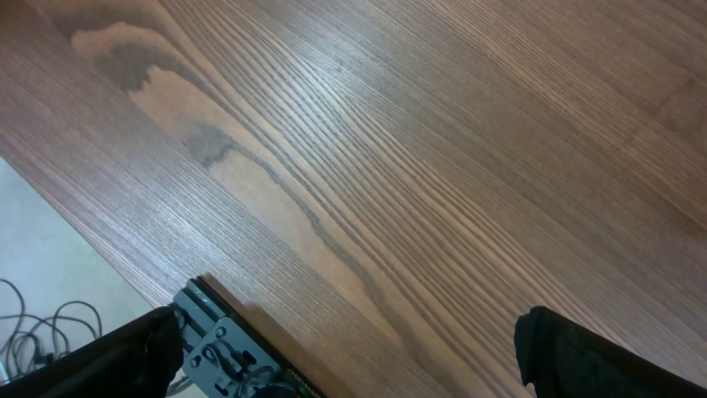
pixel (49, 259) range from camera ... 376 millimeters.
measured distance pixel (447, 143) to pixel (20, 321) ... 479 millimeters.
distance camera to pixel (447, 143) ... 347 millimeters.
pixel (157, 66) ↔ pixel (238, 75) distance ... 91 millimeters.
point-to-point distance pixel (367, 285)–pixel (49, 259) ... 338 millimeters.
